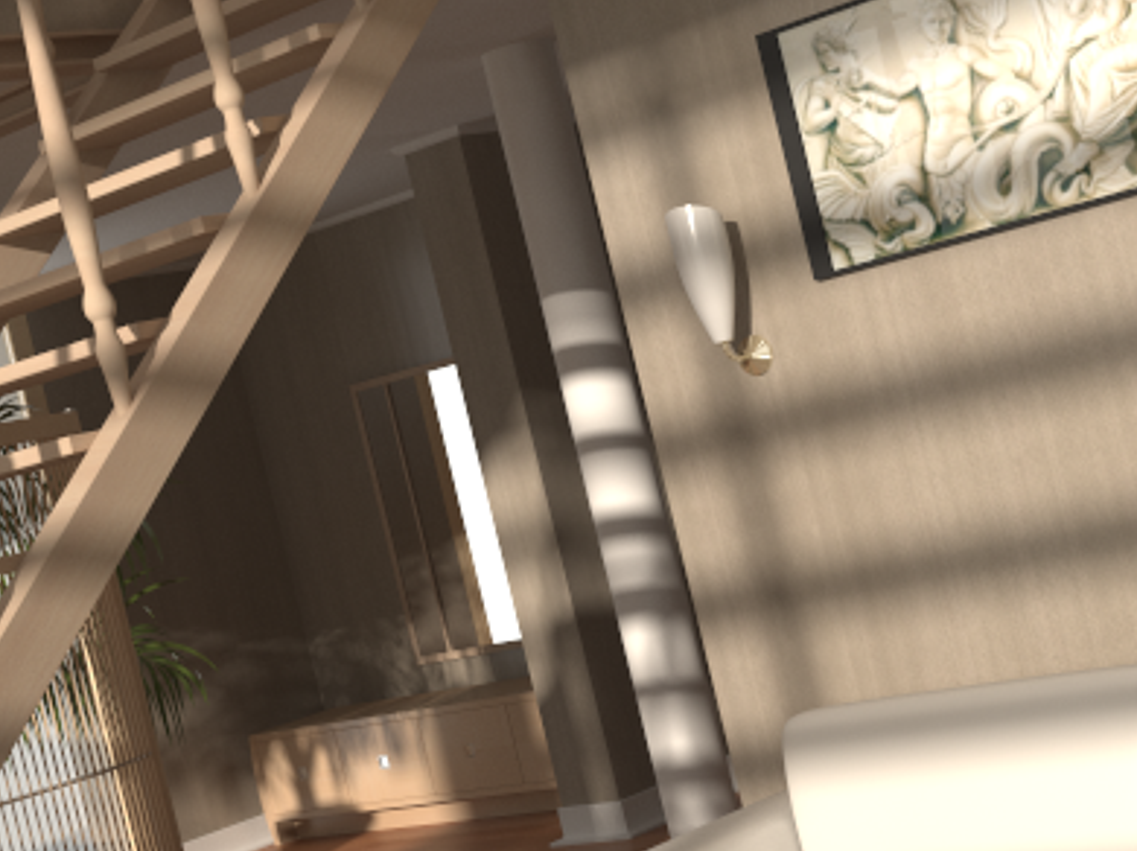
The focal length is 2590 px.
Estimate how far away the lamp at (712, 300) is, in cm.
507.8
